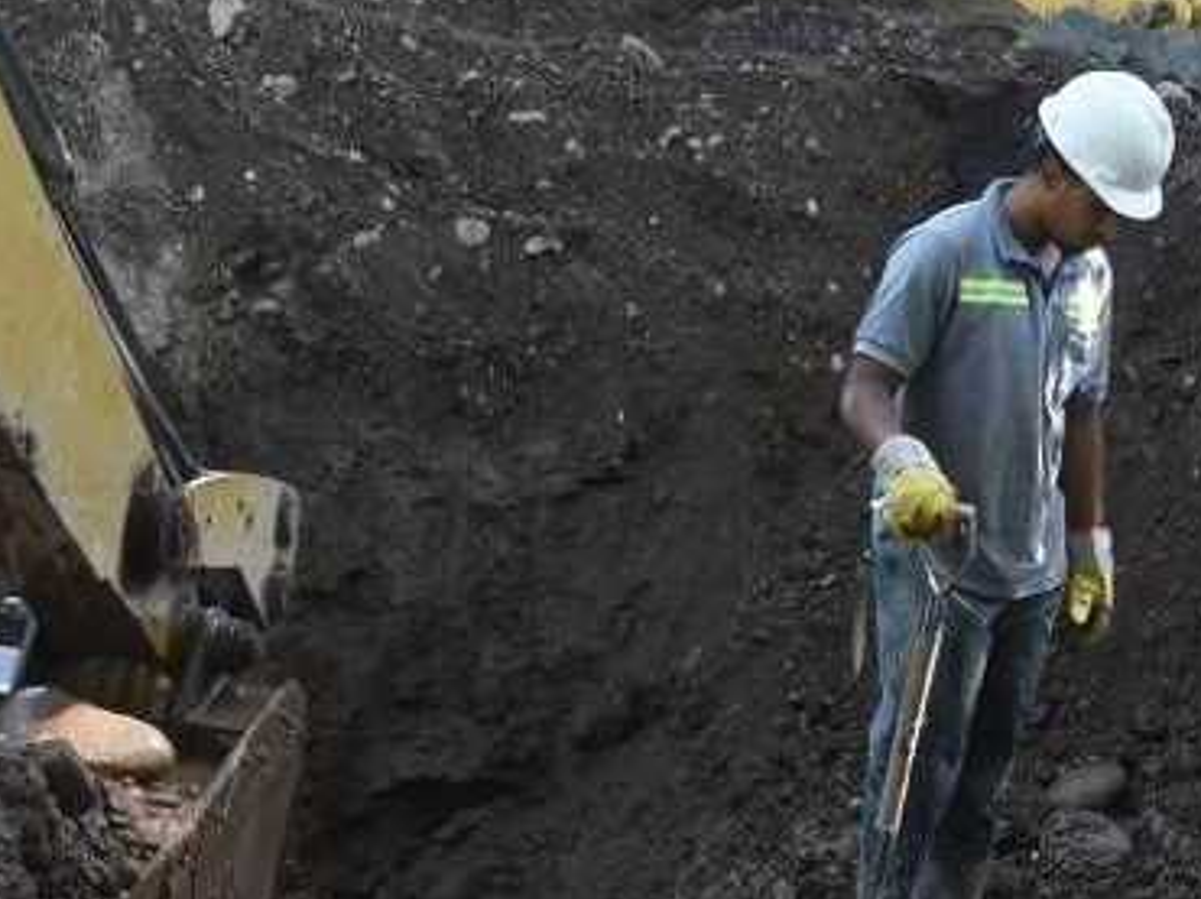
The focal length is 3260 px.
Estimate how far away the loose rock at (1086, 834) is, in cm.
680.5
